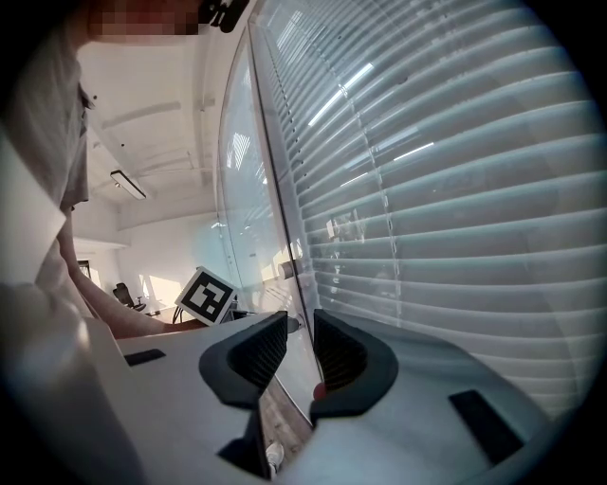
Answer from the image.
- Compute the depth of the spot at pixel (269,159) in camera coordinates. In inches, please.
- Approx. 9.9 inches
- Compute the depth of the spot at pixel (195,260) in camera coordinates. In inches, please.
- Approx. 136.0 inches
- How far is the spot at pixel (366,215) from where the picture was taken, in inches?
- Approx. 5.8 inches
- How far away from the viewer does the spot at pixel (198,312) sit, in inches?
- Approx. 6.1 inches
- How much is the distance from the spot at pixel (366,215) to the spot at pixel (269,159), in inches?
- Approx. 8.3 inches
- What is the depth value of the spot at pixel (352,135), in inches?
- Approx. 5.4 inches
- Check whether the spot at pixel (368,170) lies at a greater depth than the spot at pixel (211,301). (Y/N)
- N
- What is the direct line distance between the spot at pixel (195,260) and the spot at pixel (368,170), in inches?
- Approx. 178.4 inches
